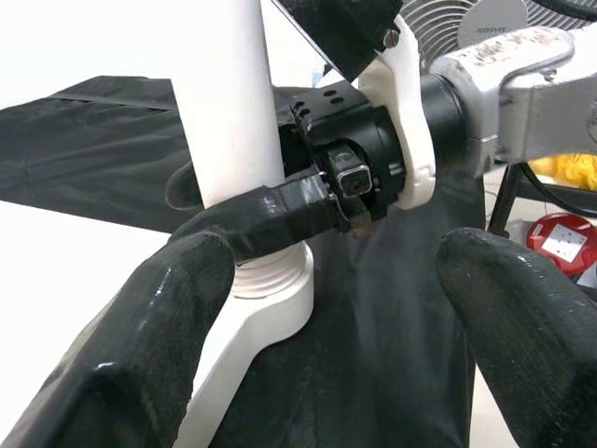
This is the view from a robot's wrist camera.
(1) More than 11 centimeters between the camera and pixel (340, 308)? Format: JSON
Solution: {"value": true}
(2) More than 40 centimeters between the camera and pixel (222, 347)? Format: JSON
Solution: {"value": false}
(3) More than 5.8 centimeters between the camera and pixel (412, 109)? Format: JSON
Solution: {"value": true}
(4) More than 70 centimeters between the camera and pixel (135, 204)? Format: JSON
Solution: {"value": false}
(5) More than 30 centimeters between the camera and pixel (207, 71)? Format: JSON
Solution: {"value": false}
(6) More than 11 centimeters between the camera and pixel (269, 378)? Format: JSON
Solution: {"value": true}
